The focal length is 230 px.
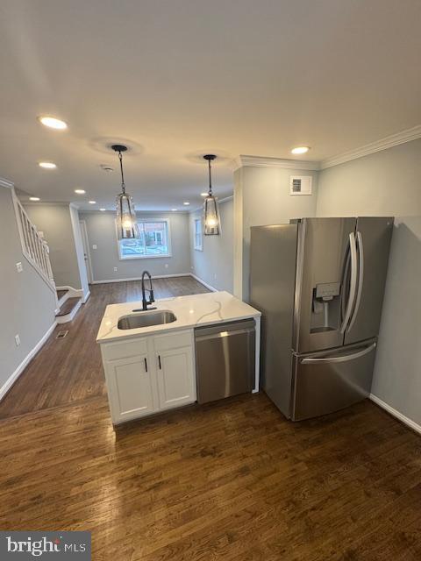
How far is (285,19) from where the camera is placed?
798mm

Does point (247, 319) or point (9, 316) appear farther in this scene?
point (9, 316)

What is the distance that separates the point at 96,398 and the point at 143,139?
2516 millimetres

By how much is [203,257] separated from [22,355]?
4.97 metres

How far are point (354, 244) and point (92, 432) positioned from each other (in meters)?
2.69

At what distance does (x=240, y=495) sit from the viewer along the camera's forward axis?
150 centimetres

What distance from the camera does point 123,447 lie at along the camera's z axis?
1.85 metres

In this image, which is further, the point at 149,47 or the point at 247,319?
the point at 247,319

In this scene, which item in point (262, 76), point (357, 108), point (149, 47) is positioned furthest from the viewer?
point (357, 108)

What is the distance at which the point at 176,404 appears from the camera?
7.16 feet

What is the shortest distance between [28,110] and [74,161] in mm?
1071

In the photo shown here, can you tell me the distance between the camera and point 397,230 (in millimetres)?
1926

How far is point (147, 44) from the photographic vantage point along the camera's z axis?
2.92 feet

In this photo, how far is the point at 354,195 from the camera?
7.43 feet

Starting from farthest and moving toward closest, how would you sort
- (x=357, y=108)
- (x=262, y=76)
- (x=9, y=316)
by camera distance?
1. (x=9, y=316)
2. (x=357, y=108)
3. (x=262, y=76)

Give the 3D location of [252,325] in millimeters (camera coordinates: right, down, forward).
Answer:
(411, 445, 2275)

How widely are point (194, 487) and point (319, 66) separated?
2.48m

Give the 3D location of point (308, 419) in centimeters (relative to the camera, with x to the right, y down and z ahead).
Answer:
(88, 126, 209)

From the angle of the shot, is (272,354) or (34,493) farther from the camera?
(272,354)

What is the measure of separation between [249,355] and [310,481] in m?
1.01

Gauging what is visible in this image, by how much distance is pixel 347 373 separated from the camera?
2049 mm

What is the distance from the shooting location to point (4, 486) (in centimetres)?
158

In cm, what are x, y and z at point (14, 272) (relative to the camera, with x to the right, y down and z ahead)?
(-252, -11, 297)
